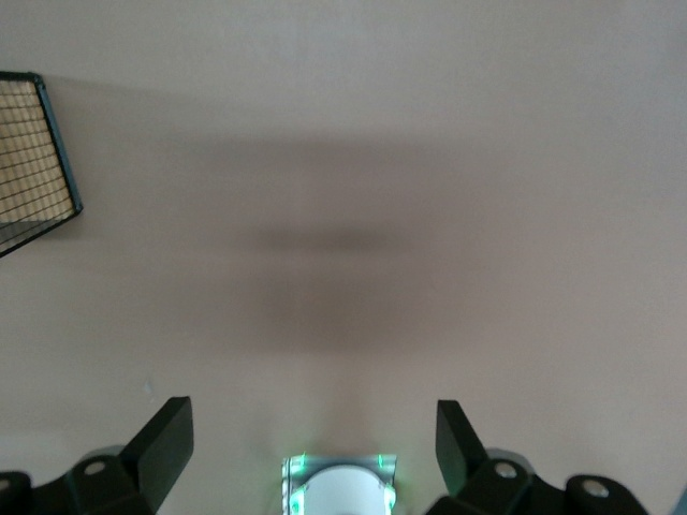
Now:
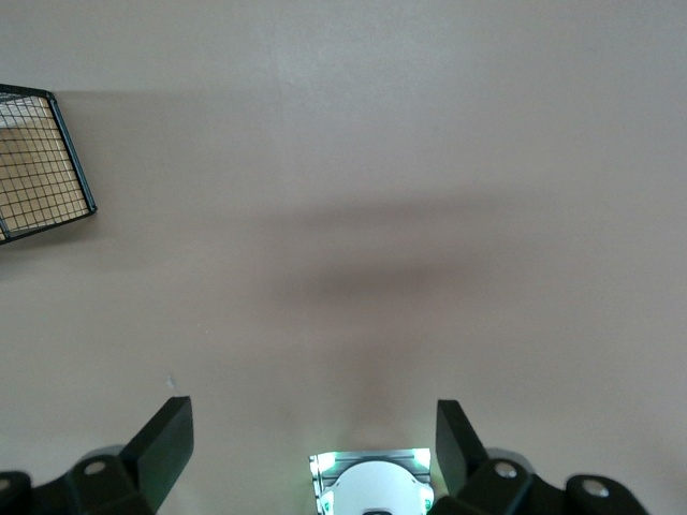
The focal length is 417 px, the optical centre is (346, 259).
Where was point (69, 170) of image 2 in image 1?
[55, 165]
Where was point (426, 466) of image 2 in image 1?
[390, 471]
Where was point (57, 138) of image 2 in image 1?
[44, 130]
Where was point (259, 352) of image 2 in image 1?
[243, 363]
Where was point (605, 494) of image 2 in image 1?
on the gripper
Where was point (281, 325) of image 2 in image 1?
[270, 340]
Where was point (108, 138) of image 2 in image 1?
[104, 136]
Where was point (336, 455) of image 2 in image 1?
[307, 459]
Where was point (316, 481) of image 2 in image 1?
[285, 483]
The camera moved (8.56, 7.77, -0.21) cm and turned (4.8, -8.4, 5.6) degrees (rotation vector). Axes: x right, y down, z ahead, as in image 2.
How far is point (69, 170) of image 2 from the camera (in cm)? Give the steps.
In image 1: (55, 165)
Lens distortion: small
With the camera's turn undone = (55, 165) rotated by (-4.8, 8.4, -5.6) degrees = (135, 231)
Shift in x = 135 - 69 = 66 px
Pixels from centre = 135 - 346 = -211 px
Depth = (focal length × move right - pixels from centre × move ahead) / shift = (417 × 8.56 - (-211) × (-0.21)) / 66 = (3569.52 - 44.31) / 66 = 3525.21 / 66 = 53.4 cm
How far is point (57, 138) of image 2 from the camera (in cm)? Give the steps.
In image 1: (44, 130)
Lens distortion: small
With the camera's turn undone = (44, 130) rotated by (-4.8, 8.4, -5.6) degrees = (125, 201)
Shift in x = 125 - 57 = 68 px
Pixels from centre = 125 - 346 = -221 px
Depth = (focal length × move right - pixels from centre × move ahead) / shift = (417 × 8.56 - (-221) × (-0.21)) / 68 = (3569.52 - 46.41) / 68 = 3523.11 / 68 = 51.8 cm
